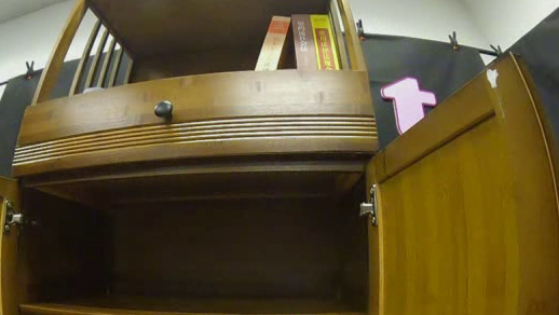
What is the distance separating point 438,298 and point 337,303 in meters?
0.35

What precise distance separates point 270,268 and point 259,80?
48.7cm

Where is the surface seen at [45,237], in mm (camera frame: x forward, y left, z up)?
(515, 430, -142)

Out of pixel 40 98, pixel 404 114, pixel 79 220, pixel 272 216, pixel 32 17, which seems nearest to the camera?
pixel 40 98

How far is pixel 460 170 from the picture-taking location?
0.25 metres

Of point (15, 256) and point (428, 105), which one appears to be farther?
point (428, 105)

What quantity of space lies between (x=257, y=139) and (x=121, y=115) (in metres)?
0.21

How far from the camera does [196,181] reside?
1.759ft

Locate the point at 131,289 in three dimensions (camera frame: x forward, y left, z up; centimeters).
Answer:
(74.5, 37.4, -36.0)

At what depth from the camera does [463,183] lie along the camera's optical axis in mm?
245

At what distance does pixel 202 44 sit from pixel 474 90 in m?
0.92

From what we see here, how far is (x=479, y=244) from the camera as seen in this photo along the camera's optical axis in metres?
0.21

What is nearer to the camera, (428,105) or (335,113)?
(335,113)

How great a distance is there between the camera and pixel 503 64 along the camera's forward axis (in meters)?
0.19

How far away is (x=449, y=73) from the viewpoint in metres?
1.17

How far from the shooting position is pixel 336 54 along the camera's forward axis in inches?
28.25

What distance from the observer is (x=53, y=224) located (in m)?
0.55

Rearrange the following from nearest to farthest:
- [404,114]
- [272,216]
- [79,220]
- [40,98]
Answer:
[40,98], [79,220], [272,216], [404,114]

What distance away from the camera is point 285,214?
80.4 cm

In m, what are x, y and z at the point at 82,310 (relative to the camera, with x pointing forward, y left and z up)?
(0.413, 0.302, -0.247)

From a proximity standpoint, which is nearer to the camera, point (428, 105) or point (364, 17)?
point (428, 105)

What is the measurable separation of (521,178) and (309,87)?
358 millimetres

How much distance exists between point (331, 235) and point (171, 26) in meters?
0.78
